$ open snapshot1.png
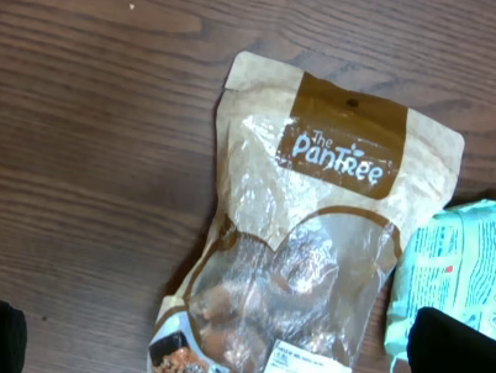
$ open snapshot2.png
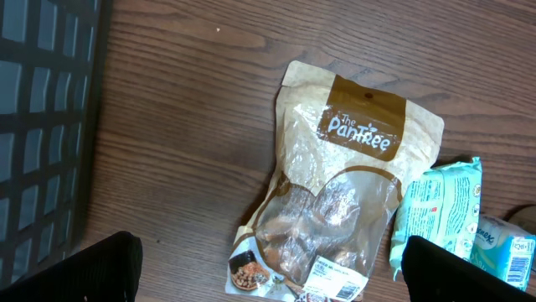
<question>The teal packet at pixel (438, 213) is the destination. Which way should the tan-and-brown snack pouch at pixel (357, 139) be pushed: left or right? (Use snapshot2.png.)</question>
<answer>Right</answer>
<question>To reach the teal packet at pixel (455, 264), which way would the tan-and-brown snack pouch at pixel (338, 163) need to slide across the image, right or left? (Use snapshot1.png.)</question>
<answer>Right</answer>
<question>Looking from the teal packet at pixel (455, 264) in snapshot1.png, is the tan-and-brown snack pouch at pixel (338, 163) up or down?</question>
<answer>Up</answer>
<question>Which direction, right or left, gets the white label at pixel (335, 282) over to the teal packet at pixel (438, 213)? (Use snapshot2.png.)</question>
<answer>Right</answer>
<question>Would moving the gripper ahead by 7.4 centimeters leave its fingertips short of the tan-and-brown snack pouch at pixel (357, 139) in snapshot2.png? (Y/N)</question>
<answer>Y</answer>
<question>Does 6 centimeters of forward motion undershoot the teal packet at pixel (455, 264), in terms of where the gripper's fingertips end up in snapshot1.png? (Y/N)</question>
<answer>Y</answer>
